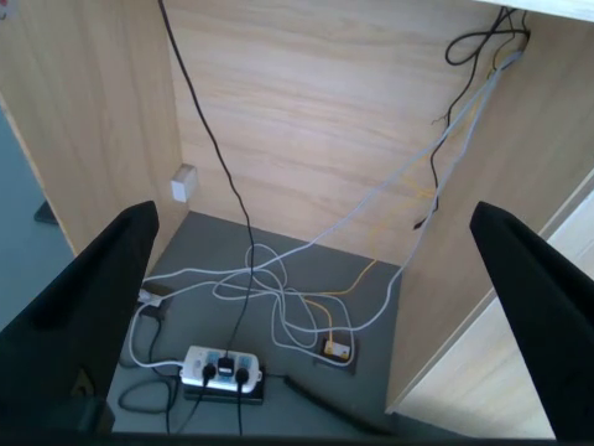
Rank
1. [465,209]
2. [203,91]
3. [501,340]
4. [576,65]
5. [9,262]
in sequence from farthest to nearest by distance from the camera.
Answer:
[9,262] → [203,91] → [465,209] → [501,340] → [576,65]

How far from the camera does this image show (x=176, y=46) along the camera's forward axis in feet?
3.057

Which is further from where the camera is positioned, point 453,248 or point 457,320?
point 453,248

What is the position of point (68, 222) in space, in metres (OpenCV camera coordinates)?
(-0.432, 0.000, 0.767)

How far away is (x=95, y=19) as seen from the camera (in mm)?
688

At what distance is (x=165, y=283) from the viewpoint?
118.4cm

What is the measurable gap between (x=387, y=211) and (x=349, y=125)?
296 mm

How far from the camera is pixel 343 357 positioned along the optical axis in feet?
3.605

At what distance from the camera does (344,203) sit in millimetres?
1171

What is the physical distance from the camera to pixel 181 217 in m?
1.289

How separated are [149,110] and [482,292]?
777mm

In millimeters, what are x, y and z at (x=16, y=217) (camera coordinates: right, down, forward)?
(-938, -18, 1349)

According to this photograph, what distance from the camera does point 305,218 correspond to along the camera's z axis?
49.36 inches

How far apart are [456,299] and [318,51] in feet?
1.881

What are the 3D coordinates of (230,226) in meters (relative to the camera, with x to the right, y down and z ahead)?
(-0.213, 0.014, 1.328)

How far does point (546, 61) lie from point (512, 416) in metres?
0.703

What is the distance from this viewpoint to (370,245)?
1276mm

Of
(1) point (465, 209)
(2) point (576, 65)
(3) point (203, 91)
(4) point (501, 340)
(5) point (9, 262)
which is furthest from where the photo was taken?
(5) point (9, 262)

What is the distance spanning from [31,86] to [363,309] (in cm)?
95.4

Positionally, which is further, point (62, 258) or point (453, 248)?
point (62, 258)

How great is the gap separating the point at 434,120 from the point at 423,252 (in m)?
0.339

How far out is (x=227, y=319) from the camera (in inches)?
44.86

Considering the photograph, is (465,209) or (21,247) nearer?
(465,209)
